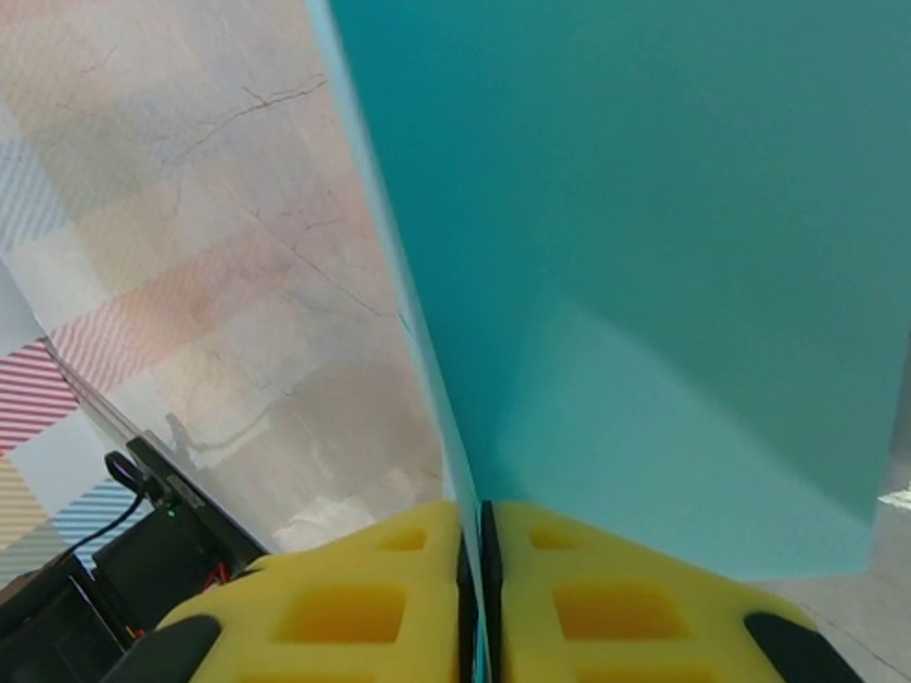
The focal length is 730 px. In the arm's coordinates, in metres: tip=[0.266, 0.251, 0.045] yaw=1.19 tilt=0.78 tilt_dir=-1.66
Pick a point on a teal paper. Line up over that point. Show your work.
Teal paper: pixel (642, 51)
Spot straight below the gripper: (614, 402)
Offset right in the picture ≈ -0.004 m
Offset up in the picture ≈ 0.054 m
Picture right, in the arm's axes = (cos(yaw), sin(yaw)) = (cos(1.19), sin(1.19)) = (0.372, 0.928)
Picture up, in the arm's axes = (-sin(yaw), cos(yaw)) = (-0.928, 0.372)
Move = offset right × picture right + offset up × picture up = -0.004 × (0.372, 0.928) + 0.054 × (-0.928, 0.372) = (-0.052, 0.016) m
Target = tip + move = (0.266, 0.251) + (-0.052, 0.016) = (0.214, 0.267) m
Length of the move = √((-0.052)² + 0.016²) = 0.054 m
Lined up to begin with (within 0.02 m)? 0.054 ≥ 0.02, so no
